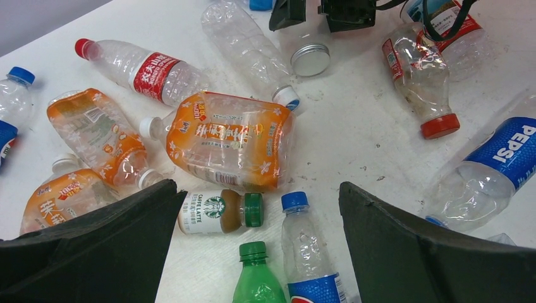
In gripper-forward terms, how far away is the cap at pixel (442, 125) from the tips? 5.9in
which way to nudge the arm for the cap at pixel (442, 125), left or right Right
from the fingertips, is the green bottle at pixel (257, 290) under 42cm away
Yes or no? Yes
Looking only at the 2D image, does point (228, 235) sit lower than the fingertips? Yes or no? Yes
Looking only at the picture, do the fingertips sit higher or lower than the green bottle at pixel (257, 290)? Higher
